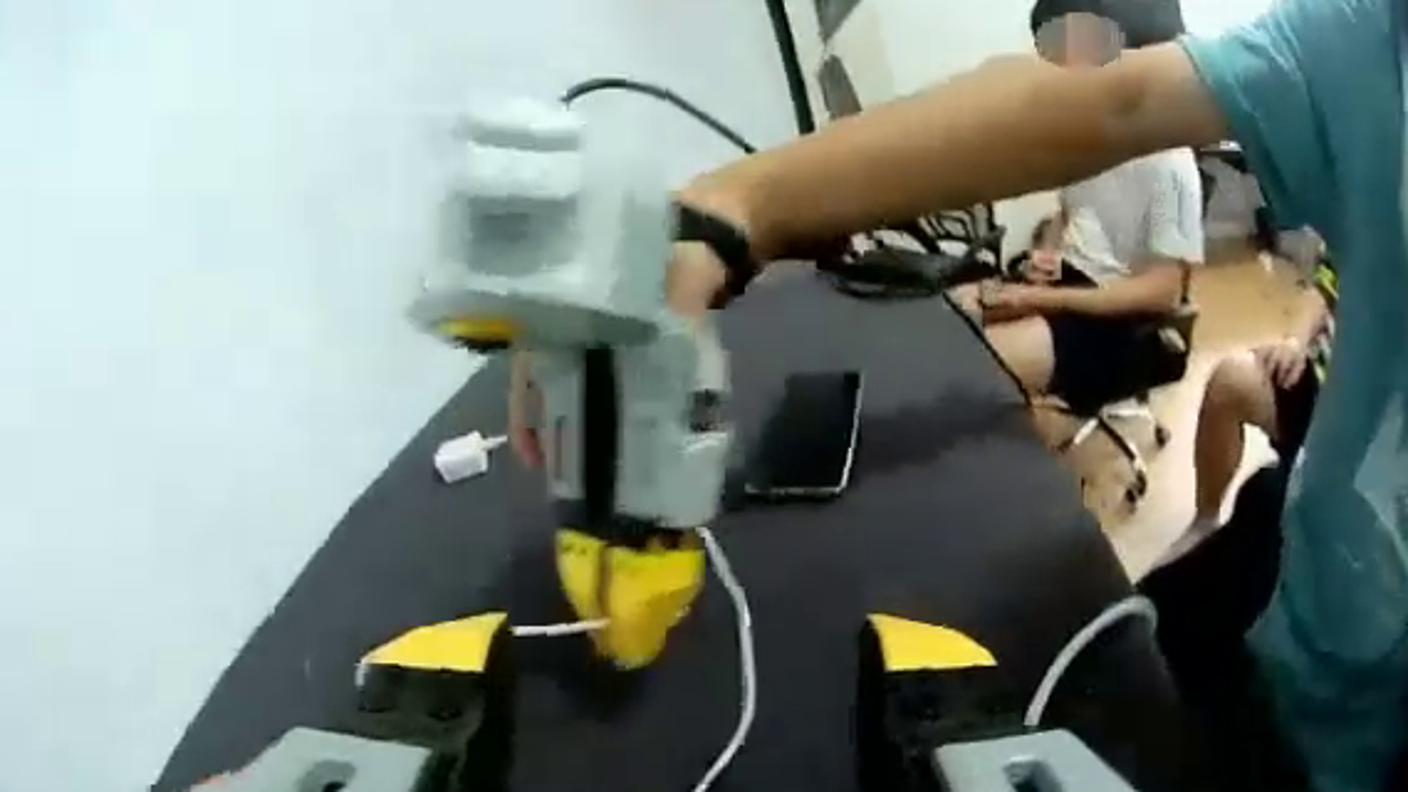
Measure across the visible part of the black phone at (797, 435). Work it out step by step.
Real size ≈ 7.9 cm
Edge pixels: (760, 435), (857, 435)
Size in pixels = 857 − 760 = 97 px
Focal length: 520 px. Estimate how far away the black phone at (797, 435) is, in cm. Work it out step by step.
Distance from the camera = focal length × real size ÷ size in pixels = 520 × 7.9 ÷ 97 = 42.4 cm
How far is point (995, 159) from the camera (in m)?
0.216
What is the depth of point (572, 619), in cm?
30.6
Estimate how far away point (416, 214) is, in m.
0.678
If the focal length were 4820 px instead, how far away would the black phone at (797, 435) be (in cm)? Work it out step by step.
Distance from the camera = focal length × real size ÷ size in pixels = 4820 × 7.9 ÷ 97 = 392.6 cm
